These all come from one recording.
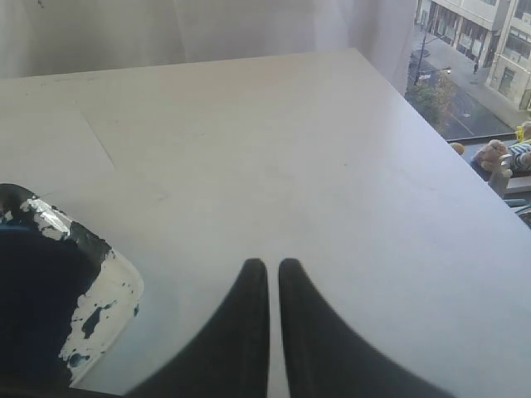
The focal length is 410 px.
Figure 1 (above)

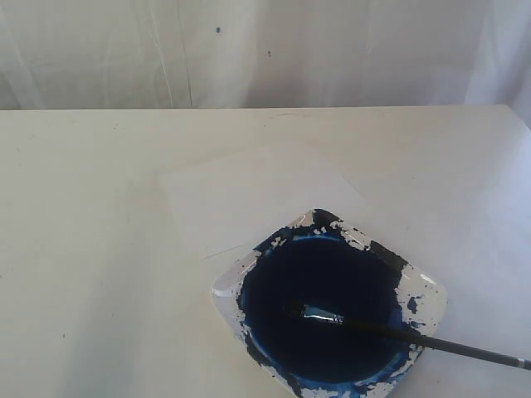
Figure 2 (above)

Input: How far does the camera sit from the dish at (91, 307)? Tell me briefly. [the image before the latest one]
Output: Approximately 303 millimetres.
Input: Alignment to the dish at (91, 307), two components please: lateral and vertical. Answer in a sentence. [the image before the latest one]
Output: I'd say 127 millimetres to the left and 119 millimetres down.
